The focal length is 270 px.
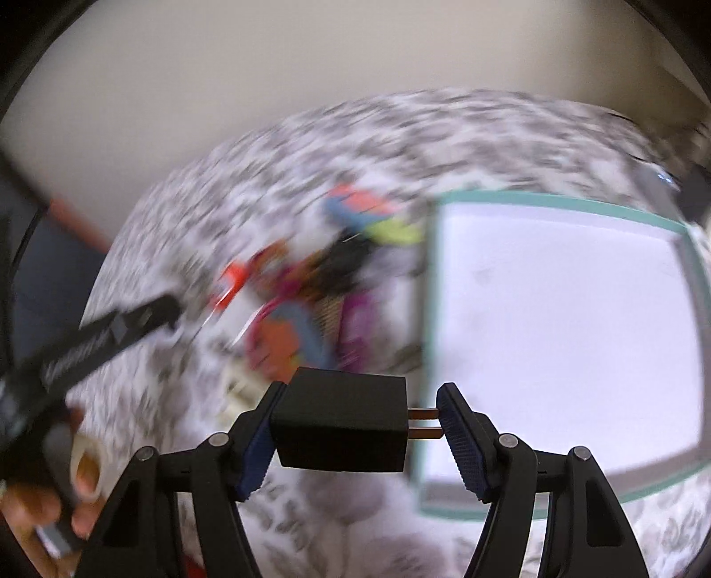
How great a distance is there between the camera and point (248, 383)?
0.21 meters

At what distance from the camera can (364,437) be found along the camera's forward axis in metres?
0.09

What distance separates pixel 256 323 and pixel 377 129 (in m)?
0.30

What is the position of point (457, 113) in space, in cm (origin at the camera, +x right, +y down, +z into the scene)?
(13.5, -27.8, 28.8)

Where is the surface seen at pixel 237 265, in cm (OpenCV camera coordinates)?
(-12.7, -5.0, 26.1)

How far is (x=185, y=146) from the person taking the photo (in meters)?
0.52

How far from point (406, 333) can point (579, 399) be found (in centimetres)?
14.1

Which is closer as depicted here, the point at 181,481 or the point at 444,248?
the point at 181,481

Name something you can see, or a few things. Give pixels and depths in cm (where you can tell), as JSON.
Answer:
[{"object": "tray", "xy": [693, 262]}, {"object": "black plug", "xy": [342, 427], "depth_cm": 8.6}]

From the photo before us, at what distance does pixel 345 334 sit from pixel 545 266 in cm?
16.9

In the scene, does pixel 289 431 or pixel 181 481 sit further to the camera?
pixel 289 431

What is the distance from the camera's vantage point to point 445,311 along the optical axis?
19.4cm

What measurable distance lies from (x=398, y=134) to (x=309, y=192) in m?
0.14

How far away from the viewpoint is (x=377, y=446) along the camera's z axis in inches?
3.49

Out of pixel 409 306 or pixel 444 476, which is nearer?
pixel 444 476

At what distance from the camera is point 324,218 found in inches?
10.70

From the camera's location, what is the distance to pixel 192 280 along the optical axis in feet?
1.01

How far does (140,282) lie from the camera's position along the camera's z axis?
0.37m
